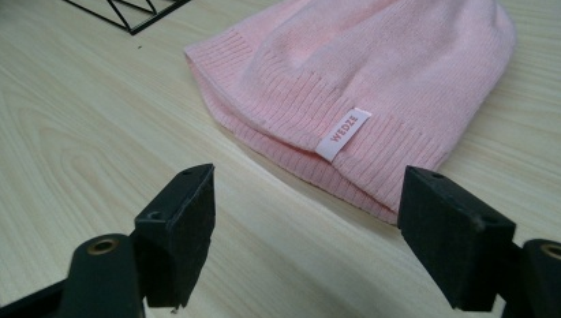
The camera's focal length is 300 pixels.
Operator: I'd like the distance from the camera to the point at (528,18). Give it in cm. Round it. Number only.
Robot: 22
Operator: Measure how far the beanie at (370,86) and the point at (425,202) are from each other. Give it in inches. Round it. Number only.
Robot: 4
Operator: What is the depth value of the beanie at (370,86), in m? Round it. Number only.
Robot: 0.17
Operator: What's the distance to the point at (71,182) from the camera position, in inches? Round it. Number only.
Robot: 7
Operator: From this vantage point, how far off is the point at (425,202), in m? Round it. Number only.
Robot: 0.09
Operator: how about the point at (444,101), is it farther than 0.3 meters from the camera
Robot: no
